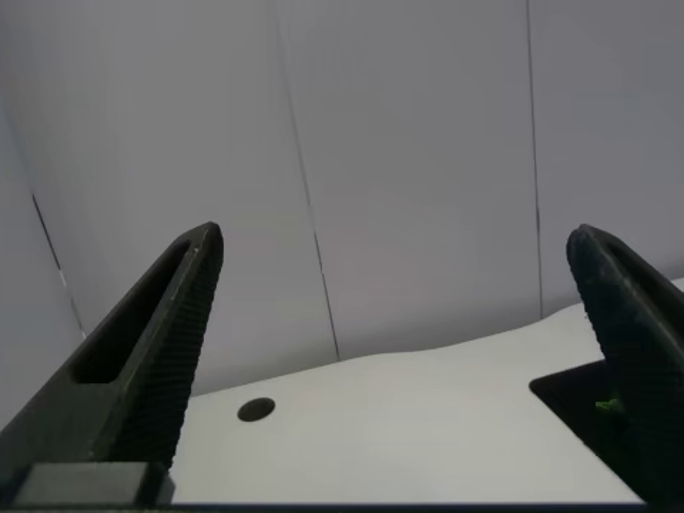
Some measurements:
### Tell me the distance between the camera and the spot at <27, 285>.
About 0.631 m.

### Order the spot at <369, 134> and the spot at <651, 242> by distance to the camera: which is closest?
The spot at <369, 134> is nearer.

### Identify whichever of the spot at <459, 59> and the spot at <502, 282> lies farther from the camera.
The spot at <502, 282> sits farther back.

### Tell me if the spot at <282, 201> is beyond 0.5 m from the camera. Yes or no?
Yes.

